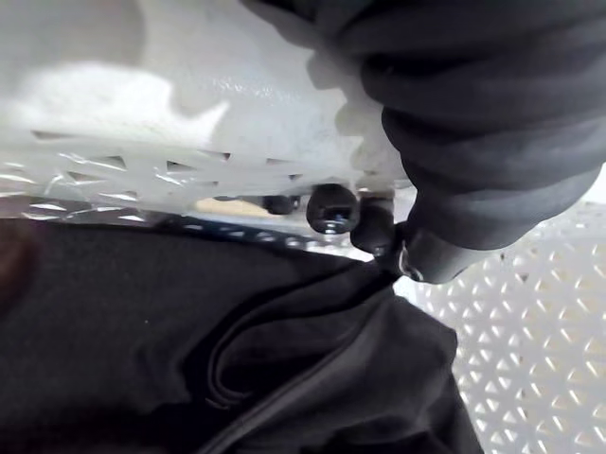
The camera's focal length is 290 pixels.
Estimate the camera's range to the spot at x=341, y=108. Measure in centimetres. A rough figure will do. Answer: ~7 centimetres
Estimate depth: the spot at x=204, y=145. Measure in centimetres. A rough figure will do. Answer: ~8 centimetres
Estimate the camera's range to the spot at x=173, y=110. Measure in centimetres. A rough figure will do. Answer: ~7 centimetres
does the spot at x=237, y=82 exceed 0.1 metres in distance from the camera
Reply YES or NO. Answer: NO
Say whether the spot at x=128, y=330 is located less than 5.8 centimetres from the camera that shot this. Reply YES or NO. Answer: NO
